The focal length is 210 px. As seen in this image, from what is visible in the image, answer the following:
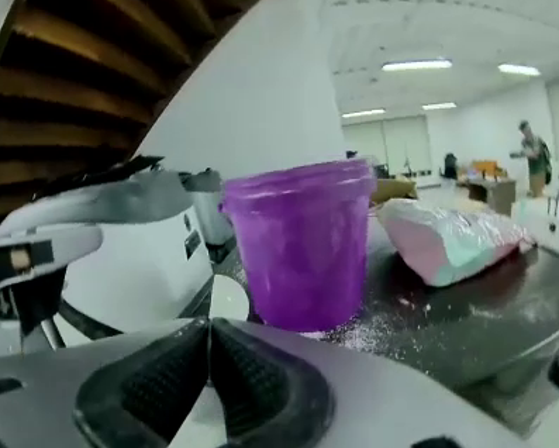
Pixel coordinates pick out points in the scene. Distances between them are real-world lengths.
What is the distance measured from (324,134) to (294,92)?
14.67 inches

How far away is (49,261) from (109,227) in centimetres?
28.3

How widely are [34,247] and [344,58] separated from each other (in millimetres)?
3883

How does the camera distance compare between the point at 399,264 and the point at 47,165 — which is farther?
the point at 47,165

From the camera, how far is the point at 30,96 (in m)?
0.43

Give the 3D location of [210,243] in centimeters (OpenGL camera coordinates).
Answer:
(-35.2, -10.1, -105.5)

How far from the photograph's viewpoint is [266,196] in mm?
174

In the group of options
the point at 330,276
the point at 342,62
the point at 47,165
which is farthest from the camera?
the point at 342,62

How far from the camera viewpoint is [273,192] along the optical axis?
17.1 centimetres

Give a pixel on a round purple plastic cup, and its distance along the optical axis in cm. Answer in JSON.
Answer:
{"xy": [299, 243], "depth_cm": 18.7}

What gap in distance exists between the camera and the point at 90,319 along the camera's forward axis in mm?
314

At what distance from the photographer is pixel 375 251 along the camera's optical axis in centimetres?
39.8

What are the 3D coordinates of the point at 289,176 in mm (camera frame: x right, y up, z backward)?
(8, 37, -169)

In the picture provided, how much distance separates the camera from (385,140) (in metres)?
5.34

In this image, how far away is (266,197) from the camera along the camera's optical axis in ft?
0.57

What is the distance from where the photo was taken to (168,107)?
136.4 centimetres

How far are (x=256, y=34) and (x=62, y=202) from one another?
65.97 inches

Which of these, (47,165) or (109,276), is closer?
(109,276)

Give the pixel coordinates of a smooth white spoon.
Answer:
[227, 302]
